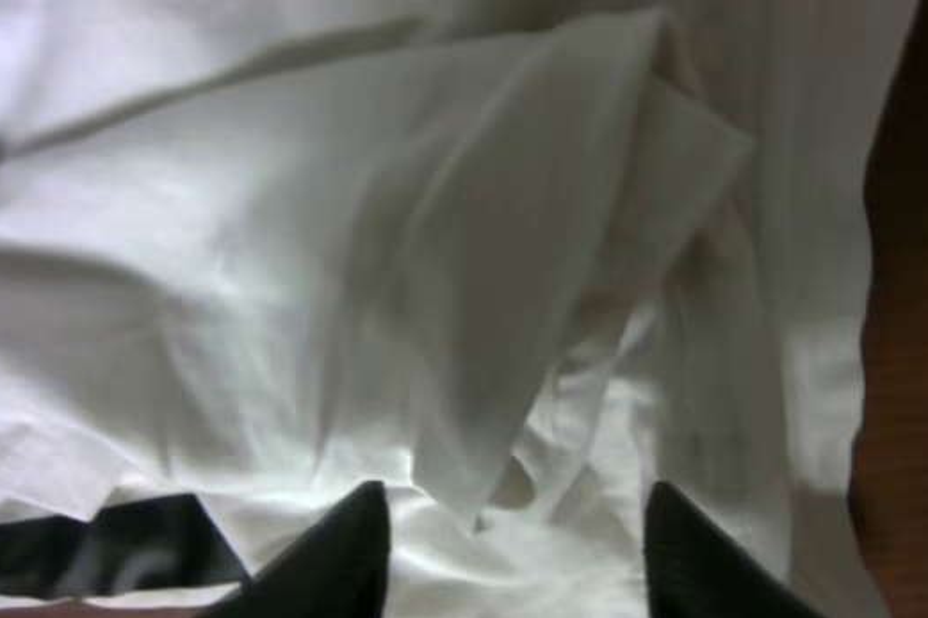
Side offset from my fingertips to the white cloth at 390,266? 2.1 cm left.
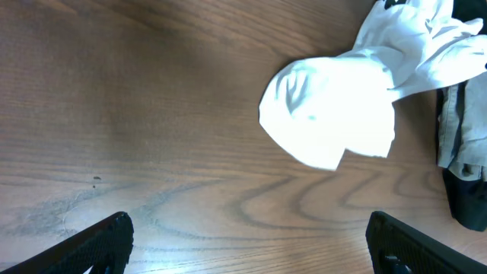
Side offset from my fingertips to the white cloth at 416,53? 25.0 cm right.
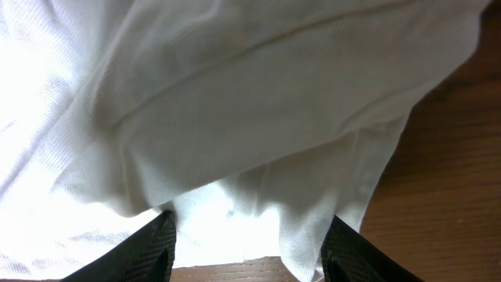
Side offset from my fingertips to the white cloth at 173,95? 2.0 cm left.
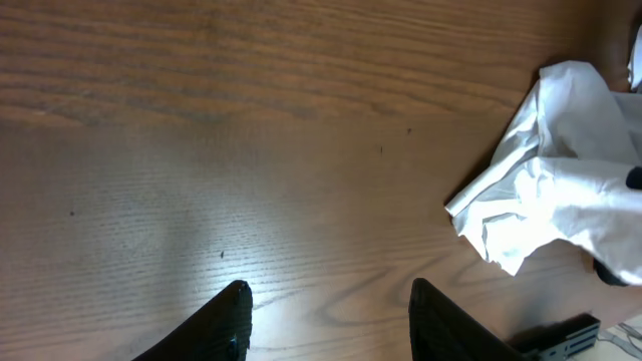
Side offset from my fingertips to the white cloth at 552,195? 27.1 cm right.
